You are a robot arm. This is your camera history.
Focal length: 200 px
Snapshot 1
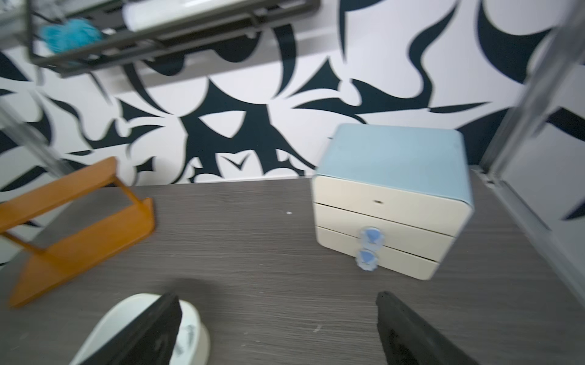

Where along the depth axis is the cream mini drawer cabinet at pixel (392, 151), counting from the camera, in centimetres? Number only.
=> 28.3
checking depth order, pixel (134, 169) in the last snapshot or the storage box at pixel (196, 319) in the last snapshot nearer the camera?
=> storage box at pixel (196, 319) in the last snapshot
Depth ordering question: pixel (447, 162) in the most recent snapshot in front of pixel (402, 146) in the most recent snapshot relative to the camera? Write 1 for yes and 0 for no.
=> 1
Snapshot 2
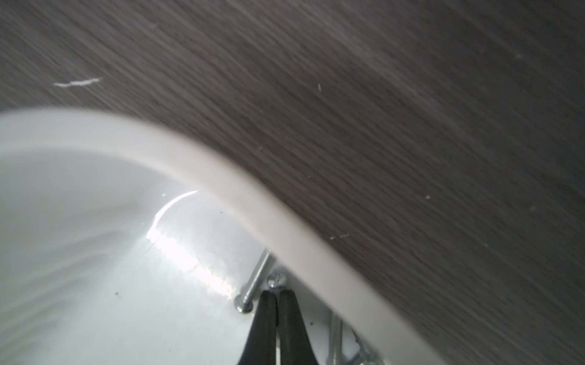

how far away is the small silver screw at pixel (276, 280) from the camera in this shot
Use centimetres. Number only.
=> 9.6
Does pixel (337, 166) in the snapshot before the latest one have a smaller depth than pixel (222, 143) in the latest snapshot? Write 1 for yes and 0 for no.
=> 0
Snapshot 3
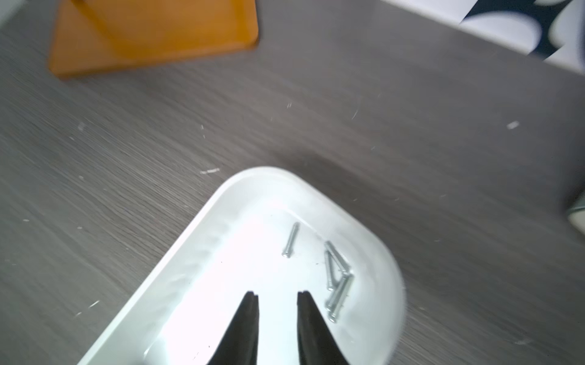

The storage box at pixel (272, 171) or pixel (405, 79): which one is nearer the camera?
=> storage box at pixel (272, 171)
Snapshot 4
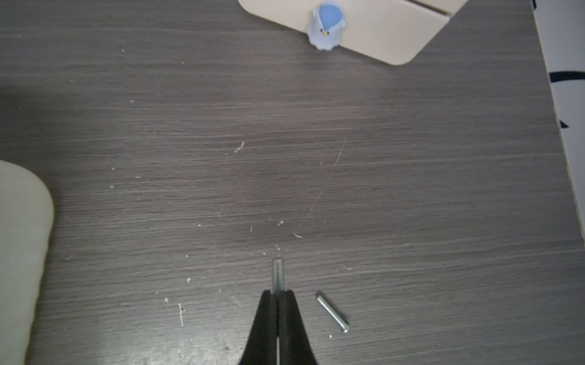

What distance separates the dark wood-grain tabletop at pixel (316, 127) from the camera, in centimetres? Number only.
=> 18.9
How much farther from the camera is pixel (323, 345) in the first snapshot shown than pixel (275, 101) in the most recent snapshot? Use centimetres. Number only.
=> 9.1
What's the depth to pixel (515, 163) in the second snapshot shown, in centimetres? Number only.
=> 8.6
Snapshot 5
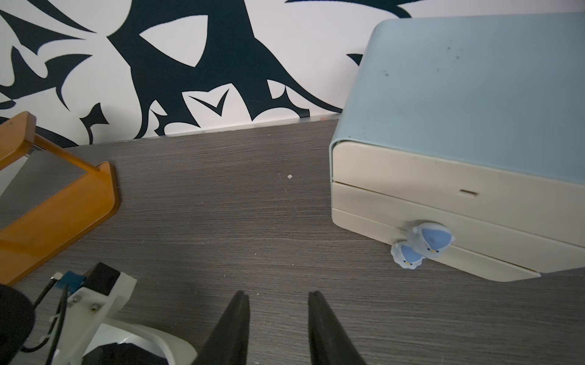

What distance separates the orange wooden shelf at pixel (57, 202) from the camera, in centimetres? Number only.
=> 40.7
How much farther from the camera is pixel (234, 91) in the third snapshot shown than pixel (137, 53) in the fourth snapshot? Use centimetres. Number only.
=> 7.6
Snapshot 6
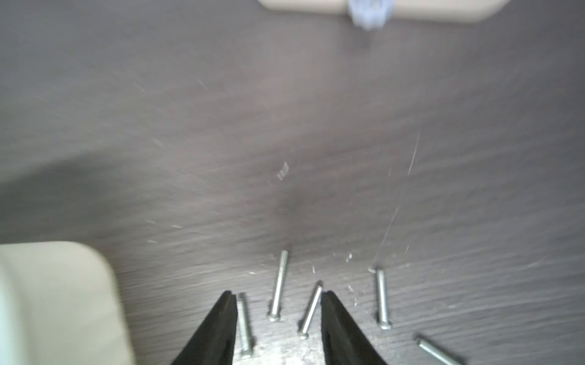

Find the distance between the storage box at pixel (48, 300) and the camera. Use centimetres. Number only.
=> 15.3
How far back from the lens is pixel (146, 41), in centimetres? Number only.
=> 17.3
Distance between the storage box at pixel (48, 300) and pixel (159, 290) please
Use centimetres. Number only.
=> 8.7
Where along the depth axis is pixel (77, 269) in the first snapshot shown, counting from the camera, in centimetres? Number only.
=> 43.4
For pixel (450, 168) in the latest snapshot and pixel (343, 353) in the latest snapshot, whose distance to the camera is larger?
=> pixel (450, 168) in the latest snapshot
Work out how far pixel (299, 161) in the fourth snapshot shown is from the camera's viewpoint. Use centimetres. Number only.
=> 18.3
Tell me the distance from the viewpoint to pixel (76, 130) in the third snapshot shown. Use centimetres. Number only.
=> 25.1
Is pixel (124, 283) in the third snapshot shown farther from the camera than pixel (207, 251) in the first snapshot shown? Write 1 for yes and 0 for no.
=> 0
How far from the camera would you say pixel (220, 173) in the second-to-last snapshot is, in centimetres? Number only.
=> 36.0
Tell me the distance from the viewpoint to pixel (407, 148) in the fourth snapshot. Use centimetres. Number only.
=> 19.5
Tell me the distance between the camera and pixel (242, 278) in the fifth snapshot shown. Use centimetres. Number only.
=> 26.9
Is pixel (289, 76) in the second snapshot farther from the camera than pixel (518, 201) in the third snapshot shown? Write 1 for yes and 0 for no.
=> 0
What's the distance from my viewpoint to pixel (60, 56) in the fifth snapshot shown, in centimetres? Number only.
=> 35.3
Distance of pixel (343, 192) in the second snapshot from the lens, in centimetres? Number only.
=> 9.1
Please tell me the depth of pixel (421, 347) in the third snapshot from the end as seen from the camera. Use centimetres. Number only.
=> 17.2
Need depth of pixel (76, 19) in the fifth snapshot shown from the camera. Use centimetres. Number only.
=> 30.3
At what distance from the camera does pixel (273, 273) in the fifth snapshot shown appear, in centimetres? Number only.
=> 26.4
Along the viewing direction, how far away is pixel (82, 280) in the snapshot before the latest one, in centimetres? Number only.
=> 19.1
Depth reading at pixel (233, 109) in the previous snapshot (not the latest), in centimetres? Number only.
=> 40.5
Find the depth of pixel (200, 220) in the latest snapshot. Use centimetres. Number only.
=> 15.3
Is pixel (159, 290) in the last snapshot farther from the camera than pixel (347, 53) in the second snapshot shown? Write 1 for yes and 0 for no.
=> 1
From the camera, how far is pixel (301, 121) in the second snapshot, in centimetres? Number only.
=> 8.8
